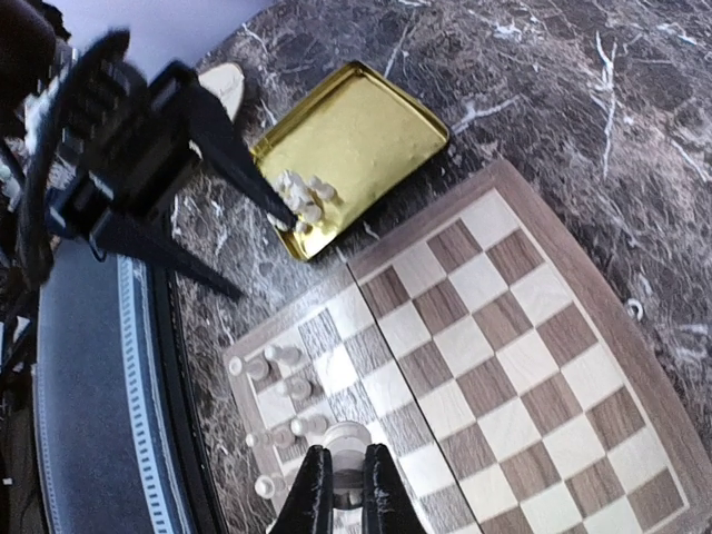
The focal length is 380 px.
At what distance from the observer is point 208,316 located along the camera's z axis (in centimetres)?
38.1

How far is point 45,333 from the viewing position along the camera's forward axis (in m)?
0.606

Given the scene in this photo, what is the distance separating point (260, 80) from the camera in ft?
1.558

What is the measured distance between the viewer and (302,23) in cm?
48.3

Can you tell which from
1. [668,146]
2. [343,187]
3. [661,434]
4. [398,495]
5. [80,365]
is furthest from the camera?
[80,365]

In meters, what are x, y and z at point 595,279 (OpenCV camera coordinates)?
(0.155, 0.007, 0.202)

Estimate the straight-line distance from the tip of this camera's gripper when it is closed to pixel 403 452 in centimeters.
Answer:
15.4

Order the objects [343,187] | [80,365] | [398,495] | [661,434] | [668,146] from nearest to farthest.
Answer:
[398,495] < [661,434] < [668,146] < [343,187] < [80,365]

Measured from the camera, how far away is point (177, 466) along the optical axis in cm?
34.2

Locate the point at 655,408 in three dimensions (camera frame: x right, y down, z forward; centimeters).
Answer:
(18.1, 8.2, 16.1)

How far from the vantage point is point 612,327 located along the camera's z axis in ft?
0.620

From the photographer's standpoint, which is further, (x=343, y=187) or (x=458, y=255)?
(x=343, y=187)

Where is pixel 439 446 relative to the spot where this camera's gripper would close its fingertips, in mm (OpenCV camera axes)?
(59, 60, 124)

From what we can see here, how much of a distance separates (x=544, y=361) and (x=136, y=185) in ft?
0.804

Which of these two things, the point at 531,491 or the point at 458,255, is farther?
the point at 458,255

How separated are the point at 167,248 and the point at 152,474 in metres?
0.338

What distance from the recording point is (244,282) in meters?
0.370

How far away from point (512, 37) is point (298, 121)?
0.248 meters

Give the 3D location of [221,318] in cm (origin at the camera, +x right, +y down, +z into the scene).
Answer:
(-12.5, 5.1, 37.1)

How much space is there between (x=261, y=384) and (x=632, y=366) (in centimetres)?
26.7

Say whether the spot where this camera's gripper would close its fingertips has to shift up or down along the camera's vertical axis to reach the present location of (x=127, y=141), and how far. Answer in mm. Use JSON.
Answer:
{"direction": "up", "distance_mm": 111}

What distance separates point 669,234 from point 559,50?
0.199m

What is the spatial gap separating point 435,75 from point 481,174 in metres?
0.146

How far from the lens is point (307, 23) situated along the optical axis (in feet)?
1.562

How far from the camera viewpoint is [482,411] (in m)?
0.213

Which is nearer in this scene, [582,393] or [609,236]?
[582,393]

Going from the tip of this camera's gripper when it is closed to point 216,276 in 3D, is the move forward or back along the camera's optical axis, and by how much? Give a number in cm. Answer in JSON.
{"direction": "forward", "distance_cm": 8.2}
